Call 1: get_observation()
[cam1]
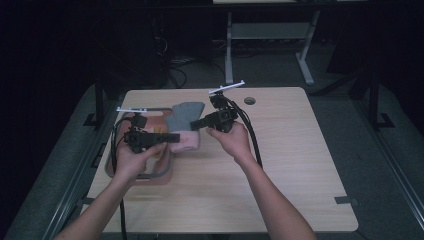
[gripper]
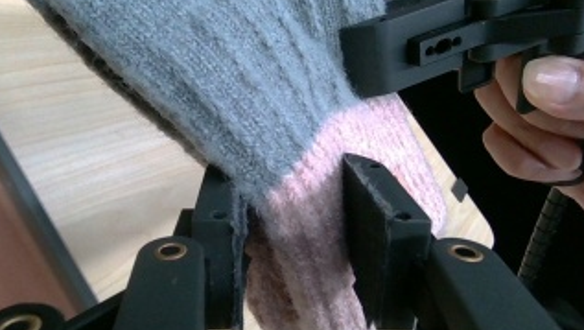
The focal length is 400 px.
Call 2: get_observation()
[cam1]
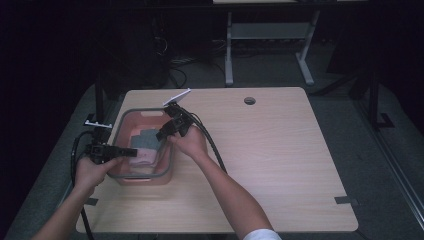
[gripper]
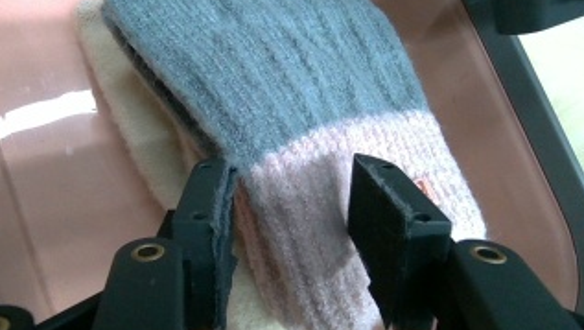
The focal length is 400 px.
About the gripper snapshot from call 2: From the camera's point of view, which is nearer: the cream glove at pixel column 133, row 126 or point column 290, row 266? Point column 290, row 266 is nearer the lens.
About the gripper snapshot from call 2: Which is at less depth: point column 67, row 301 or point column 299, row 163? Looks like point column 299, row 163.
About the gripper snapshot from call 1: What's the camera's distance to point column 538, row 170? It's about 18.9 cm away.
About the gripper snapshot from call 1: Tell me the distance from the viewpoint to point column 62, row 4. About 8.9 cm.
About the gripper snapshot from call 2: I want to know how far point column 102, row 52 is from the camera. The camera is 15.8 cm from point column 102, row 52.
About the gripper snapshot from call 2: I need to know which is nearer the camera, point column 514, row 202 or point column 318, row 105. Point column 318, row 105 is nearer.
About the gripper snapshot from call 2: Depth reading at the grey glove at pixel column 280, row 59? Looks like 11.1 cm.
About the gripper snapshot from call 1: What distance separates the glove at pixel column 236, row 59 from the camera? Roughly 10.7 cm from the viewpoint.
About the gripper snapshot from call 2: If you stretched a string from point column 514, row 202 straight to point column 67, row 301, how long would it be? About 18.7 cm apart.
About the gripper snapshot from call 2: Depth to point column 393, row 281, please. The depth is 7.5 cm.
